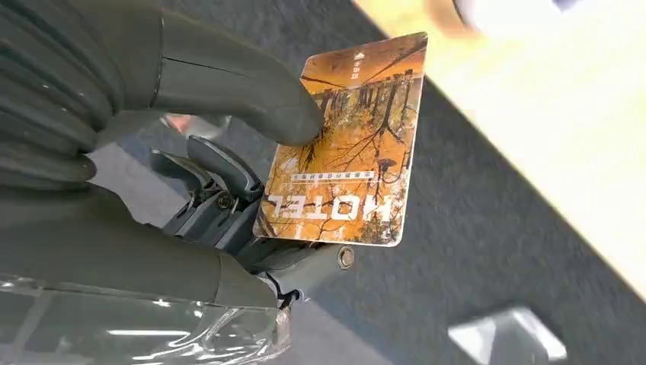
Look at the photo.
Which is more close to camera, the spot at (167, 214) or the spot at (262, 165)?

spot at (262, 165)

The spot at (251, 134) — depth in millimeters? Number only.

1104

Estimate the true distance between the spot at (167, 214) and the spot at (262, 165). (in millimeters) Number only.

587

